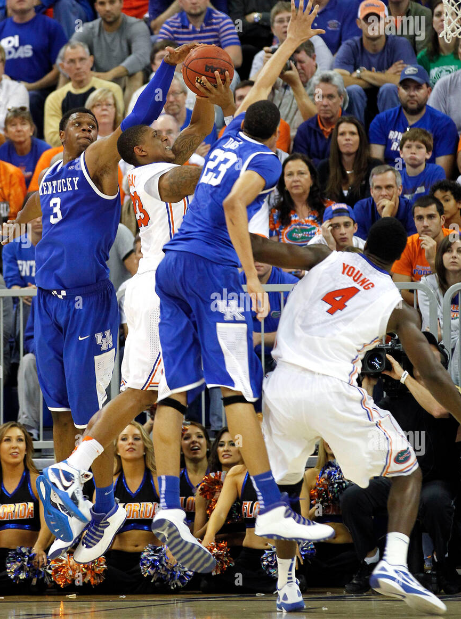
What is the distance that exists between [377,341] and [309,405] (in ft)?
2.08

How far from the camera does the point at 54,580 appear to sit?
8342mm

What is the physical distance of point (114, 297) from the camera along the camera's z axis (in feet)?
23.7

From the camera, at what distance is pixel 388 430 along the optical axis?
5989 mm

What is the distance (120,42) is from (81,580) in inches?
278

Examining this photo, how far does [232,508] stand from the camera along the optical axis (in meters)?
8.42

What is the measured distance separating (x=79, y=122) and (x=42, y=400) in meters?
2.96

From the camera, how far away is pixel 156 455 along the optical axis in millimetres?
6337

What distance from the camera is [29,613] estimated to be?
21.9 ft

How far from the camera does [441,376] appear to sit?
5.99 metres

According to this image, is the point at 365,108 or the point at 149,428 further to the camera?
the point at 365,108

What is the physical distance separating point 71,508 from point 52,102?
23.3ft

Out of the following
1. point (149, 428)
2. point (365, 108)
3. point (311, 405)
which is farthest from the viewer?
point (365, 108)

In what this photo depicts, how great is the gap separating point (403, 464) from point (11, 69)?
909 centimetres

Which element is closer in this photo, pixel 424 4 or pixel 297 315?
pixel 297 315

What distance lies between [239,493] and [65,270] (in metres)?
2.53

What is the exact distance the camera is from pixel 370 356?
23.4 feet

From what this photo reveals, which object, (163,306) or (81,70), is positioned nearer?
(163,306)

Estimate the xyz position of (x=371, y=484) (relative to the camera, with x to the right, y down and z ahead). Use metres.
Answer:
(1.07, 1.33, 7.84)

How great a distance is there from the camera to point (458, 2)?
8.33 meters

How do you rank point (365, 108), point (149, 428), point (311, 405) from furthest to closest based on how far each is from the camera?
point (365, 108) → point (149, 428) → point (311, 405)

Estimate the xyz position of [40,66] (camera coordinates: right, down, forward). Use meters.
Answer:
(-2.41, -3.09, 13.22)

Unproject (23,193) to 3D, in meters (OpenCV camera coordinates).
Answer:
(-2.21, -1.24, 11.13)
